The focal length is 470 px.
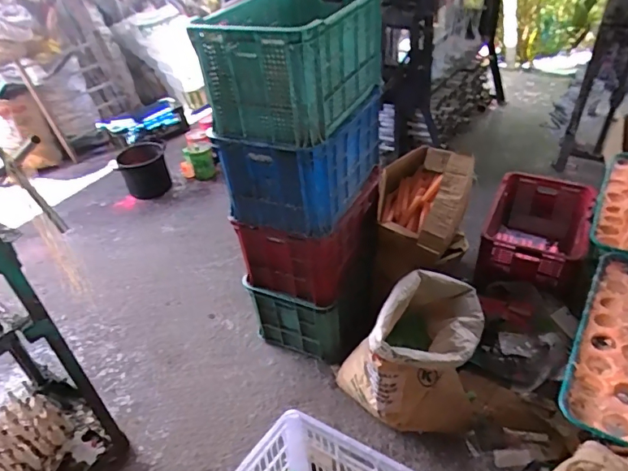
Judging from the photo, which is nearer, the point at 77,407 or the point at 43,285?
the point at 77,407

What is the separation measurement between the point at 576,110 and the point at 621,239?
164.2 cm

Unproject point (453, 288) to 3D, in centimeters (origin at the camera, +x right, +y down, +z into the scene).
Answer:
(40.8, 15.5, 138.1)

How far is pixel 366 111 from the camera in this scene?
55.75 inches

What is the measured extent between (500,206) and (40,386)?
1.74 meters

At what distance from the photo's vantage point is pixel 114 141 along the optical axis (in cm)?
265.6

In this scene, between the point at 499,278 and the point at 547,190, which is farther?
the point at 547,190

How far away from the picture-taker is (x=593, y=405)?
0.73 metres

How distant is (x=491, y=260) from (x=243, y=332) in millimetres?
940

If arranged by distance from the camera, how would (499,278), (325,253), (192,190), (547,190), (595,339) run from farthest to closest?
(192,190), (547,190), (499,278), (325,253), (595,339)

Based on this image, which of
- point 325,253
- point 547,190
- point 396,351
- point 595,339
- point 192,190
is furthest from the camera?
point 192,190

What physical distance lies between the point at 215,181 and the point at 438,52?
4.837ft

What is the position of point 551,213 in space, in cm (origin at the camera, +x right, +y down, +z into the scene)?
(100.8, -9.2, 200.7)

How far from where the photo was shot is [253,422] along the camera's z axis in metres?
1.44

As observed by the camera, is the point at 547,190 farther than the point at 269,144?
Yes

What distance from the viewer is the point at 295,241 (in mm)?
1333

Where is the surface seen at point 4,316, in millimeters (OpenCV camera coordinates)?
(-706, 184, 1078)

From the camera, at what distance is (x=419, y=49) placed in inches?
88.90

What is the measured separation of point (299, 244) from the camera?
52.70 inches

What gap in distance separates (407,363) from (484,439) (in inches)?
16.22

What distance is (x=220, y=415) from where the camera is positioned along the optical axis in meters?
1.45

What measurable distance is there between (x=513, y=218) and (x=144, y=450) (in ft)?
5.48

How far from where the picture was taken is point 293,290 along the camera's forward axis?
147.4cm
